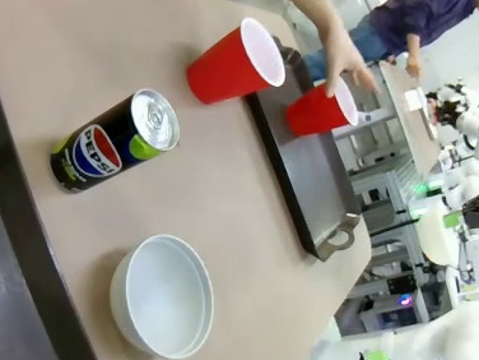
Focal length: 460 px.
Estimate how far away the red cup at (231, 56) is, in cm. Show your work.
Real size ≈ 8.2 cm
Edge pixels: (225, 35), (242, 94)
Size in the image = √((242 - 225)² + (94 - 35)²) = 61 px
Distance from the camera = focal length · real size / size in the image = 460 · 8.2 / 61 = 61.8 cm
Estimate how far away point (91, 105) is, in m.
0.473
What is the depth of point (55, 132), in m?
0.421
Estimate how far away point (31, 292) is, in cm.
35.5
